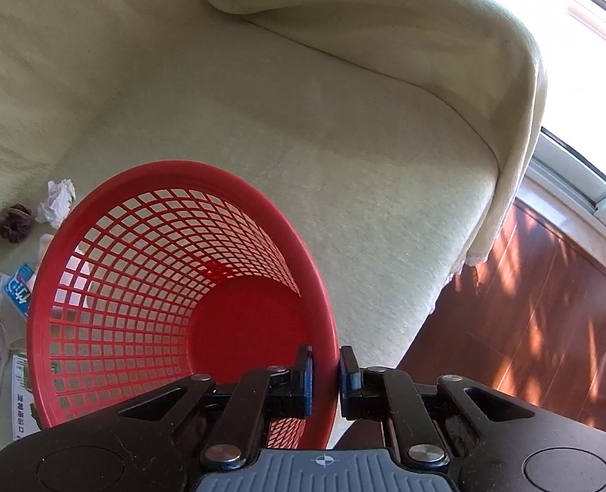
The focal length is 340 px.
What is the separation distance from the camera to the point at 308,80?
457 millimetres

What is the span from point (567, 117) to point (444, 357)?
71.8cm

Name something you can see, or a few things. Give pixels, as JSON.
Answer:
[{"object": "red mesh basket", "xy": [177, 303]}]

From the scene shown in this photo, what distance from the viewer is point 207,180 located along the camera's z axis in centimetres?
15.5

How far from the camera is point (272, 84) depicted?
0.457 meters

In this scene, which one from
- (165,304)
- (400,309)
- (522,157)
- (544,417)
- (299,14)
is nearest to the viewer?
(544,417)

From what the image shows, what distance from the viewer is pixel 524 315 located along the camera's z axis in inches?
27.90

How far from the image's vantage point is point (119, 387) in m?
0.206

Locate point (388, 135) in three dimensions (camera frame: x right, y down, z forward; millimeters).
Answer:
(108, -143, 418)

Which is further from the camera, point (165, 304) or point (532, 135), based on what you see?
point (532, 135)

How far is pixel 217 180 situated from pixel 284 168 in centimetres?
26.0

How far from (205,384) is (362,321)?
0.280 meters

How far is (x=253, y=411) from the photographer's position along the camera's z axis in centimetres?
6.9

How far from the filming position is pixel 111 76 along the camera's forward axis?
1.502 feet

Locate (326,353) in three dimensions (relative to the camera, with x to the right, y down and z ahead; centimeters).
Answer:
(0.8, 3.8, 12.0)

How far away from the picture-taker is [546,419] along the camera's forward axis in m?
0.054

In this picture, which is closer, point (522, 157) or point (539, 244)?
point (522, 157)

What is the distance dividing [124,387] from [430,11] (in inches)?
19.46
